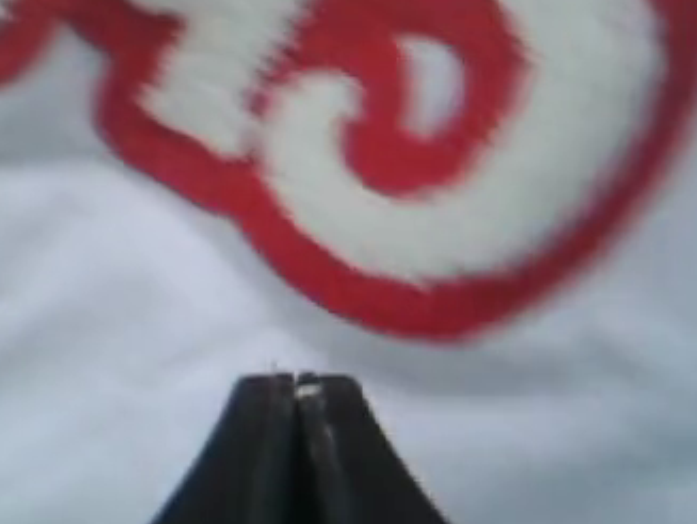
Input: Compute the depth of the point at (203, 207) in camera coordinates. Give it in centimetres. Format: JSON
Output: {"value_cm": 20}
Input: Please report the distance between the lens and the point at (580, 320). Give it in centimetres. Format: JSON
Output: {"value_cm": 18}
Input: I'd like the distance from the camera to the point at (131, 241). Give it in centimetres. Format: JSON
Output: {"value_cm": 20}
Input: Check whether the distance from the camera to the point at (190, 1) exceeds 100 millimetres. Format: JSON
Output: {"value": true}
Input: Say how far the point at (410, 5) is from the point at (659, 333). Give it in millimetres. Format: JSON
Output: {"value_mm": 68}
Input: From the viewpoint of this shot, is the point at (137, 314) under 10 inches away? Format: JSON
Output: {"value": true}
